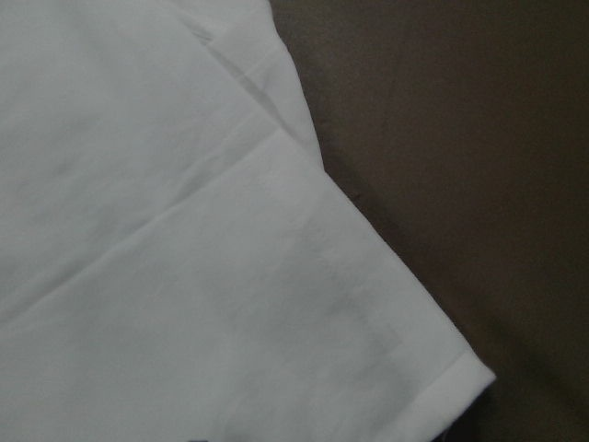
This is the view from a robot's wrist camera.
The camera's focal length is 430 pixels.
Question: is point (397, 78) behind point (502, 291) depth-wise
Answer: Yes.

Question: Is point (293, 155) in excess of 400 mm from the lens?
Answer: No.

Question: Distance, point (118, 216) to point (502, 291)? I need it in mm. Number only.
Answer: 154

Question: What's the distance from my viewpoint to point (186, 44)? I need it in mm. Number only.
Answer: 196

